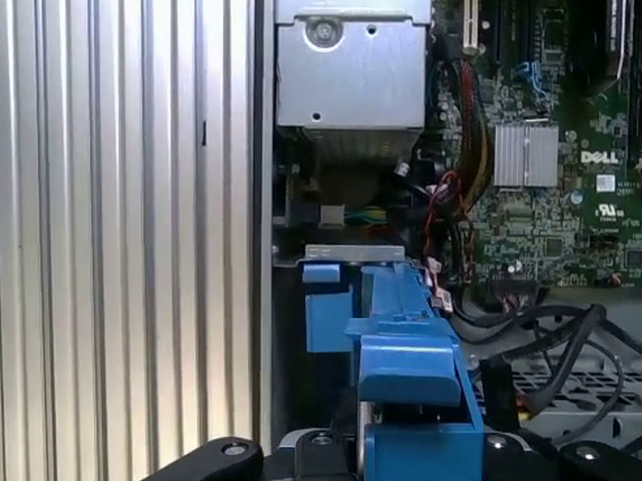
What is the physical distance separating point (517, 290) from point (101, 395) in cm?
31.9

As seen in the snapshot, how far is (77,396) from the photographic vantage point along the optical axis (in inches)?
15.59

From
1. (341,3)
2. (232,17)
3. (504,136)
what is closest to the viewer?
(341,3)

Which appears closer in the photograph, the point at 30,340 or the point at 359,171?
the point at 359,171

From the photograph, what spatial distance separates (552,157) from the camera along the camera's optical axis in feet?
1.132

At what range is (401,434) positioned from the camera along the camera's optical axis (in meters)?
0.101

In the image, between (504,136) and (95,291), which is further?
(95,291)

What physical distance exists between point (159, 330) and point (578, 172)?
12.81 inches

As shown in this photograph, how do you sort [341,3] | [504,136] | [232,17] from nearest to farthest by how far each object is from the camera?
[341,3] < [504,136] < [232,17]

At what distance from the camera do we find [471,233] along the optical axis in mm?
354

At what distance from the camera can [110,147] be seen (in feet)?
1.297

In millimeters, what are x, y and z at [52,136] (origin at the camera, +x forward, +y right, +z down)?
(395, -198, -77)

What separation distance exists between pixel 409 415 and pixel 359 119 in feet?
0.463

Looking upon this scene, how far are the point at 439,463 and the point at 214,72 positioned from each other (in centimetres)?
35.6

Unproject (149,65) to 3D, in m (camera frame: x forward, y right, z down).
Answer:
(0.394, -0.127, -0.130)

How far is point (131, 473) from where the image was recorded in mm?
395

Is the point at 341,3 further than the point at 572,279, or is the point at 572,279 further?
the point at 572,279

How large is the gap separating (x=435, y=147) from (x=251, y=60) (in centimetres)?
15.5

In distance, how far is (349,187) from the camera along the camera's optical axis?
0.356 m

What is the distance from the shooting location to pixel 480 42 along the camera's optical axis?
13.79 inches

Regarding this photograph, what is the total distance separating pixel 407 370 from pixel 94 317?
35.2 cm

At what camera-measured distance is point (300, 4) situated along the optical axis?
0.216m

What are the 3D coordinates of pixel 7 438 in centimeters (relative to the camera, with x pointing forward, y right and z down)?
(39.9, -23.6, 15.0)
